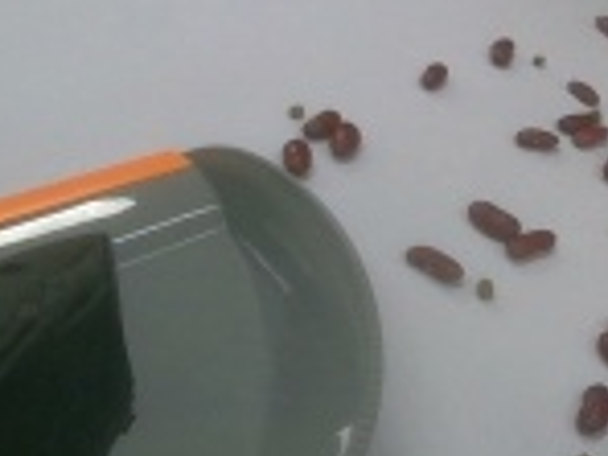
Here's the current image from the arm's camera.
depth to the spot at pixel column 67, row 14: 13.5 in.
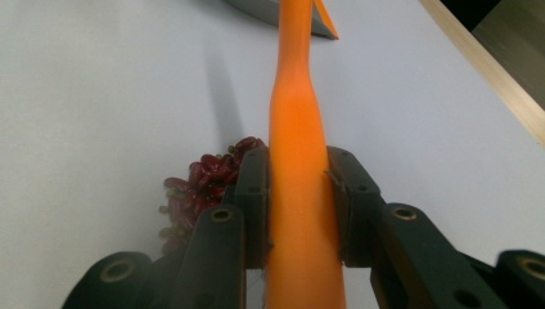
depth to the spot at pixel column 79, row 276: 4.9 in.
